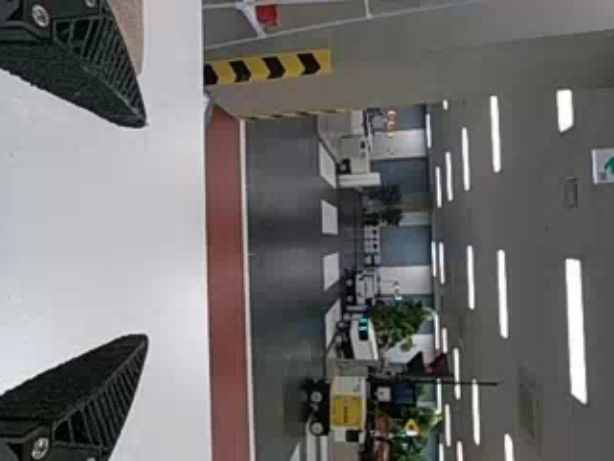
Question: Depth reading at the spot at (325, 54)?
A: 3.8 ft B: 7.0 ft
Answer: B

Question: i need the depth for the spot at (428, 87)
A: 15.5 ft B: 4.3 ft C: 8.2 ft
Answer: C

Question: Straight-line distance, the spot at (428, 87) to the spot at (334, 383)?
A: 6.5 ft B: 12.8 ft
Answer: B

Question: Compute the depth of the spot at (455, 179) in camera coordinates.
A: 28.1 ft B: 16.5 ft
Answer: A

Question: Report the depth value at the spot at (448, 233).
A: 15.8 ft B: 29.1 ft C: 8.6 ft
Answer: B

Question: In this image, which is closer: the spot at (334, 383) or the spot at (603, 104)?
A: the spot at (603, 104) B: the spot at (334, 383)
Answer: A

Question: How far from the spot at (448, 233) is the spot at (254, 423)?
A: 10.8 ft B: 22.0 ft
Answer: B

Question: Range to the spot at (254, 423)?
A: 18.1 ft B: 10.8 ft
Answer: B

